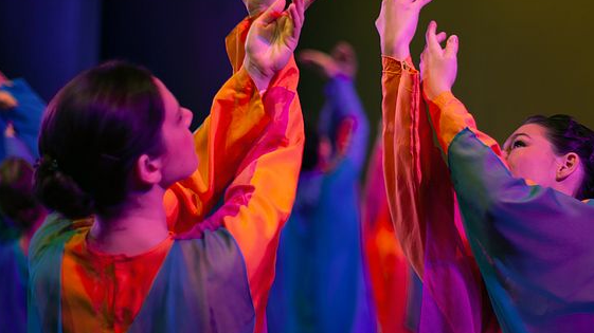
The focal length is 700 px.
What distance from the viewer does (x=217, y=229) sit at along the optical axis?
1094 millimetres

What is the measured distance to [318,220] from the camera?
10.1 ft

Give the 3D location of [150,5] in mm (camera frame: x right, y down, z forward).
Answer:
(-905, -999, 4352)

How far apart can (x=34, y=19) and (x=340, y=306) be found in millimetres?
2820

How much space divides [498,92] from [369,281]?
1.28 meters

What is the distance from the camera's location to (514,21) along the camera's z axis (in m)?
3.62

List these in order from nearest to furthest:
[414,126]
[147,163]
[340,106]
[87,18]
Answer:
[147,163]
[414,126]
[340,106]
[87,18]

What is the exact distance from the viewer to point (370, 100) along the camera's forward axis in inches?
174

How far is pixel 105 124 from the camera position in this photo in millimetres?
1011

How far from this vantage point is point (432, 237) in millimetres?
1341

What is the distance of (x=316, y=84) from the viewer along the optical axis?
16.1 feet

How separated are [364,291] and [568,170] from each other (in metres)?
1.85

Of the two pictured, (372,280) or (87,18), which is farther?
(87,18)

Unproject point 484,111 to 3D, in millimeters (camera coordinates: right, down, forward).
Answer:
(1017, -299, 3746)

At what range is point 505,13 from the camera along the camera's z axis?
3651mm

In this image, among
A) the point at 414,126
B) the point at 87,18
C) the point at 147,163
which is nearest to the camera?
the point at 147,163

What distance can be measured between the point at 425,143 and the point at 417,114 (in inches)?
2.4

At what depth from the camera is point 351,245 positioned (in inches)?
121

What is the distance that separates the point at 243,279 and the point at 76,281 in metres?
0.26

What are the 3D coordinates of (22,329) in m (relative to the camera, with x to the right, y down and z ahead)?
(-1.13, 0.67, 2.93)

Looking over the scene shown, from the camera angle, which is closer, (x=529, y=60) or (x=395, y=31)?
(x=395, y=31)

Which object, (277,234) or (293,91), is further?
(293,91)

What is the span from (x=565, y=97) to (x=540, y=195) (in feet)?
8.16
